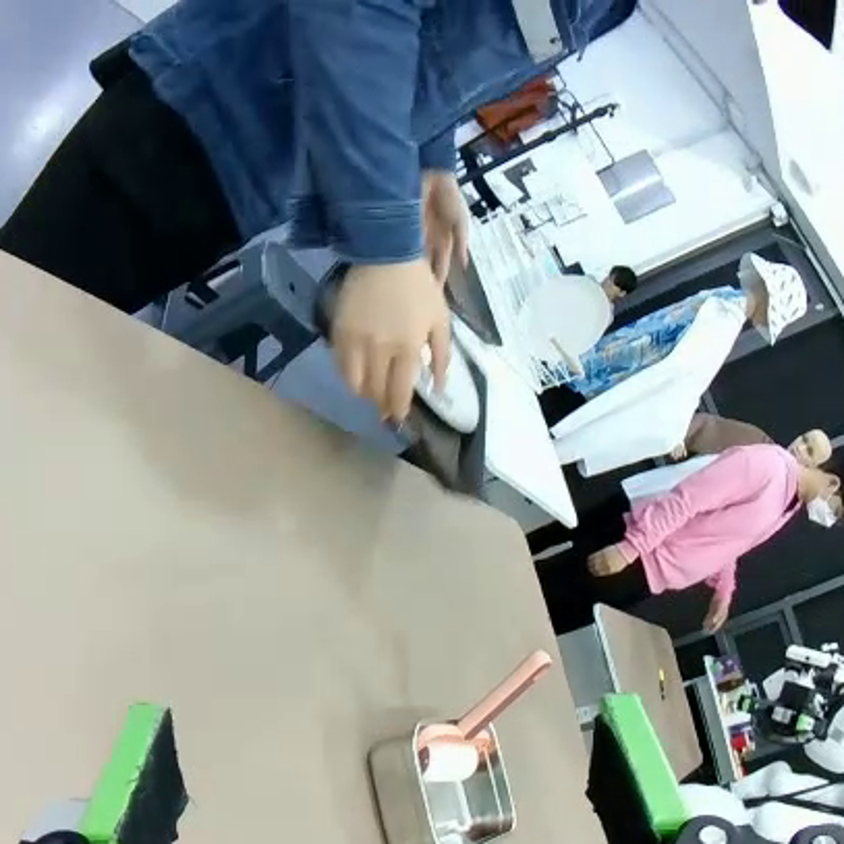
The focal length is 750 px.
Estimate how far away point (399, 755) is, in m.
0.619
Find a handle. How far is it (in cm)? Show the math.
Position in the image: (531, 668)
Endpoints: (461, 733), (547, 654)
Size in the image = √((547 - 461)² + (733 - 654)²) = 117 px
Actual size ≈ 10.8 cm
Distance from the camera = focal length × actual size / size in the image = 750 × 10.8 / 117 = 69.2 cm
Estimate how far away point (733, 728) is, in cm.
387.4
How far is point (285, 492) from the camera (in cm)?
69.8
